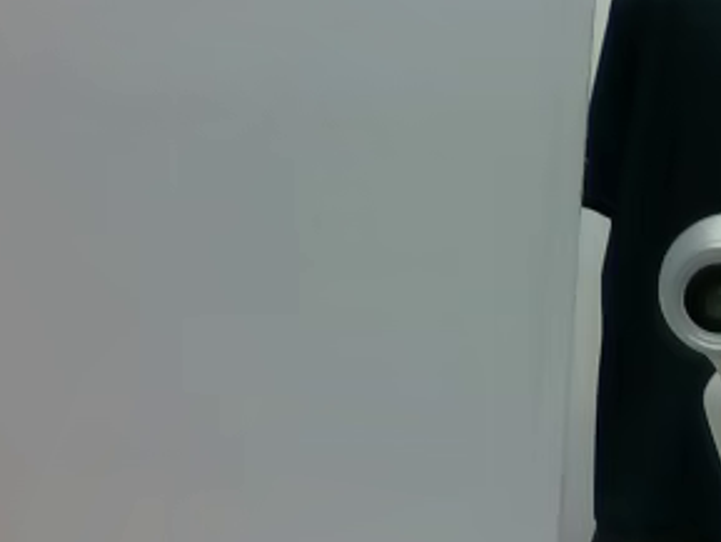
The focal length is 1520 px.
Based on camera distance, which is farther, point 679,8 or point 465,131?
point 679,8

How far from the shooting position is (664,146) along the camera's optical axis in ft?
5.626

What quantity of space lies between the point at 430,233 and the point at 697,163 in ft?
3.175

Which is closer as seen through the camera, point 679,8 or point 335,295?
point 335,295

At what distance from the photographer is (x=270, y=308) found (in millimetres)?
810

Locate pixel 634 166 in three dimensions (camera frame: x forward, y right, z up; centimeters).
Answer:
(173.9, 31.7, 12.1)

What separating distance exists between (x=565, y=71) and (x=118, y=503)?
330 millimetres

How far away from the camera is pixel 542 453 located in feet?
2.619

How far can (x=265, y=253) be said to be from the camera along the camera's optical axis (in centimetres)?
80.9

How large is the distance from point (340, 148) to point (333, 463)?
16.7 cm

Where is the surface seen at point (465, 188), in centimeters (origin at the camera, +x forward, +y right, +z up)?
(79.6, 5.5, 4.3)

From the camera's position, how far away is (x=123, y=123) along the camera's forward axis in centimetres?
81.5

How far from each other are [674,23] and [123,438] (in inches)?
42.35

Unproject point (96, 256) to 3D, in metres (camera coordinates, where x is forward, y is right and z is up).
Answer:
(0.821, -0.141, 0.008)

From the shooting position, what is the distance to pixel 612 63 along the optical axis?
5.854 feet

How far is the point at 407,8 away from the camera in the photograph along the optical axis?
2.608 feet

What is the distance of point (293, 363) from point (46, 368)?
5.23 inches

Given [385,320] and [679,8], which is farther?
[679,8]

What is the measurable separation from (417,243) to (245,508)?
16.8 cm

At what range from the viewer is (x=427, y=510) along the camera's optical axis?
80.6 cm

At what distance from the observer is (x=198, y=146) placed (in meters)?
0.811
